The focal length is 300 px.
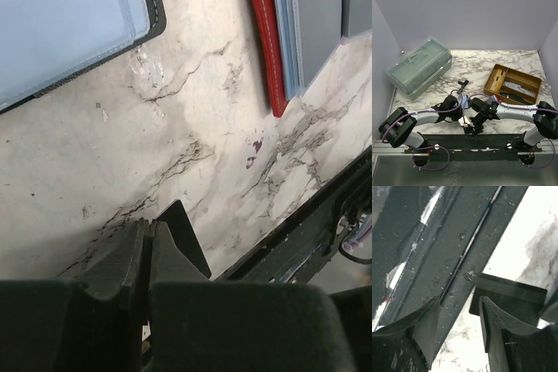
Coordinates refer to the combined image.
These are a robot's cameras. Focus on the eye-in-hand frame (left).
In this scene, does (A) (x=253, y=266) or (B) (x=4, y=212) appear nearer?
(B) (x=4, y=212)

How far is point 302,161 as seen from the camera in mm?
255

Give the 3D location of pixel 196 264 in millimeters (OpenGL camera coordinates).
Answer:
(7, -51, -201)

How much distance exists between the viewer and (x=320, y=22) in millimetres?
170

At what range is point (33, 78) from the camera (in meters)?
0.085

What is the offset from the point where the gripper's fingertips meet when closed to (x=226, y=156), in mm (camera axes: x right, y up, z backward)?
(41, 38, -32)

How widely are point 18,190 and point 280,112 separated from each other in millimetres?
149

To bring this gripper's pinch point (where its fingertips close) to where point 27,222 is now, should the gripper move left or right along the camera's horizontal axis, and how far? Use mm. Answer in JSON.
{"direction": "left", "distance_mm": 42}

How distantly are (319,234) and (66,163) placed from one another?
323 millimetres

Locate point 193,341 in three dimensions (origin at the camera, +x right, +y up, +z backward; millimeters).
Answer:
(1, -15, -29)

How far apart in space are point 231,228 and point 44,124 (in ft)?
0.492

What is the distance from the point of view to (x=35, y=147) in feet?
0.332

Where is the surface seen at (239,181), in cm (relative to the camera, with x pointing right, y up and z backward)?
(3.5, 0.3, -20.1)

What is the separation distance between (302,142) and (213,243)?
0.354 ft

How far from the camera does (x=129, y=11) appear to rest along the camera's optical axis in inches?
3.88

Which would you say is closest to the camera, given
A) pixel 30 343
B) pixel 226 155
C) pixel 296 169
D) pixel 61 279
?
pixel 30 343

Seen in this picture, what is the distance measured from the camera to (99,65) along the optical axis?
0.349 feet

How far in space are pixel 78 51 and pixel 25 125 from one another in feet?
0.098

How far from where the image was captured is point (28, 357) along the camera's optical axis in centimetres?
2.7

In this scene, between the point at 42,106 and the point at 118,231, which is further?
the point at 118,231

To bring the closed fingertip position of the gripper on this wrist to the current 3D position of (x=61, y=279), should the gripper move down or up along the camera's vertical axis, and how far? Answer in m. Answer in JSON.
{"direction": "down", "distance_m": 0.020}

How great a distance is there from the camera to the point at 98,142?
0.118m

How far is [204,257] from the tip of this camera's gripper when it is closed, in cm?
7.0

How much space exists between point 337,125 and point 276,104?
12.8 cm

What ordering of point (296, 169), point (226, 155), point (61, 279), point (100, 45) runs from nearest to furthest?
1. point (100, 45)
2. point (61, 279)
3. point (226, 155)
4. point (296, 169)

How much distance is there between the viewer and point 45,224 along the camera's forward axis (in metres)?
0.115

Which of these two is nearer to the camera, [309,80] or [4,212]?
[4,212]
